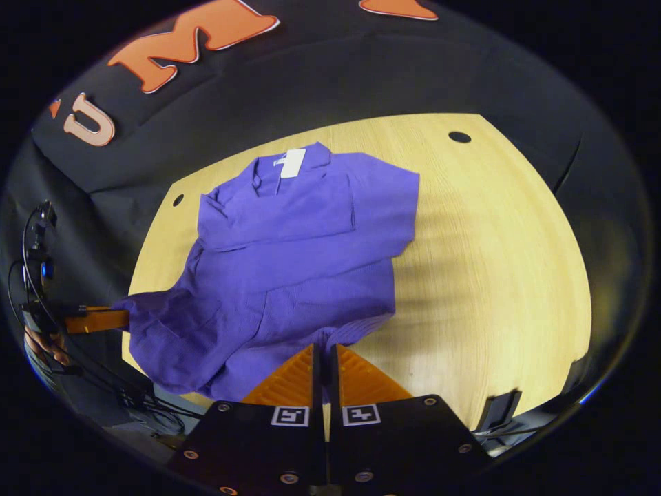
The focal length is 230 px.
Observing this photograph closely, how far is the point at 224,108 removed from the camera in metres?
0.402

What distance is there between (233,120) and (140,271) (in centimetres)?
57.1

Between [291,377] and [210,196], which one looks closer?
[291,377]

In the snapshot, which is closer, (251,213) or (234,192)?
(251,213)

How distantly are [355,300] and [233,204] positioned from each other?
0.358 metres

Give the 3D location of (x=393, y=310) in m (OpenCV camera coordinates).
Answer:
(0.082, 0.091, 0.269)

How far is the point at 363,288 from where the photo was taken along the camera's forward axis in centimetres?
29.2

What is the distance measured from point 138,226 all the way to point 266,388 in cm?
115.6

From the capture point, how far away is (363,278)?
0.298m

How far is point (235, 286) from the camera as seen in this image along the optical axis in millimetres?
347

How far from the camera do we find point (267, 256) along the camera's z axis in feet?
1.154

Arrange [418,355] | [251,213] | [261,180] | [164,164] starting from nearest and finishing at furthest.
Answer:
[418,355] < [251,213] < [261,180] < [164,164]

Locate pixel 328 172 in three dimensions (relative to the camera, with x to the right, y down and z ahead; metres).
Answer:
(-0.002, -0.173, 0.425)

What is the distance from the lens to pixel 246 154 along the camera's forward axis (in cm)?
59.2

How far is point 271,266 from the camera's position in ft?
1.112

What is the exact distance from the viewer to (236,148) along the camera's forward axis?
583 millimetres

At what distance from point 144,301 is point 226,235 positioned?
8.29 inches

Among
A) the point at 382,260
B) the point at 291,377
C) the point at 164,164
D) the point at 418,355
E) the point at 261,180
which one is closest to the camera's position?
the point at 291,377

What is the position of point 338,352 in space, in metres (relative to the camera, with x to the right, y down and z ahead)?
(0.006, 0.074, 0.126)

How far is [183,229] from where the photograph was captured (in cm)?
50.2

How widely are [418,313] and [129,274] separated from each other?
1.270 m

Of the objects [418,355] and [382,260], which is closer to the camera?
[418,355]

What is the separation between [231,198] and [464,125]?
63.7cm
